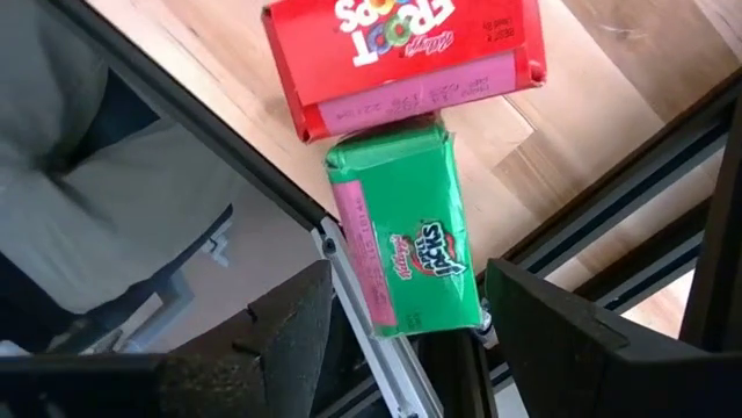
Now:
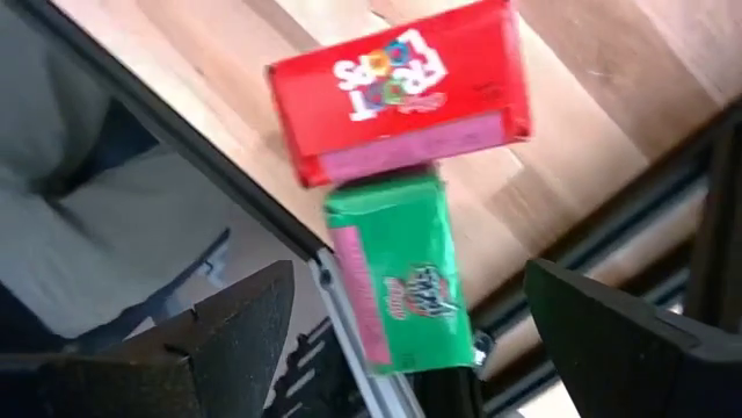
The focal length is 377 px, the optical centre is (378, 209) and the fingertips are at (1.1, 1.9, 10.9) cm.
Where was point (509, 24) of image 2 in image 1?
out of view
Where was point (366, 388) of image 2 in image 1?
[369, 351]
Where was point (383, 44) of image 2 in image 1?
out of view
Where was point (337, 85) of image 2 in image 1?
[338, 26]
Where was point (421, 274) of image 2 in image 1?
[427, 231]
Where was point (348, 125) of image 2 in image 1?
[350, 70]
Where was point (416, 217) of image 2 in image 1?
[422, 170]
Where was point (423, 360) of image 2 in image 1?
[429, 321]
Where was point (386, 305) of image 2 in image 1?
[392, 264]
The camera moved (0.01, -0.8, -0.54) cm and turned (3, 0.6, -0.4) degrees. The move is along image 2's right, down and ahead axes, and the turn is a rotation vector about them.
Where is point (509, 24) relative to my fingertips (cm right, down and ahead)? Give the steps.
Same point in image 1: out of view, so can't triangulate
Depth ≈ 9.9 cm
Right of the camera = (x − centre x) × depth ÷ focal length = (509 − 378) × 9.9 ÷ 377 = 3.4 cm
Down from the camera = (y − centre y) × depth ÷ focal length = (24 − 209) × 9.9 ÷ 377 = -4.9 cm
From the fingertips = (right, down, depth) − fingertips = (3.4, -4.9, 9.9) − (1.1, 1.9, 10.9) = (2.3, -6.8, -1.0) cm
Would closing now pinch that exact spot? no
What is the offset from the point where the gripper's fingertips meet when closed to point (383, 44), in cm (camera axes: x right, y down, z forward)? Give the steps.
Same point in image 1: out of view, so can't triangulate
Depth ≈ 10.3 cm
Right of the camera = (x − centre x) × depth ÷ focal length = (383 − 378) × 10.3 ÷ 377 = 0.1 cm
Down from the camera = (y − centre y) × depth ÷ focal length = (44 − 209) × 10.3 ÷ 377 = -4.5 cm
From the fingertips = (right, down, depth) − fingertips = (0.1, -4.5, 10.3) − (1.1, 1.9, 10.9) = (-1.0, -6.4, -0.6) cm
Would closing now pinch that exact spot? no
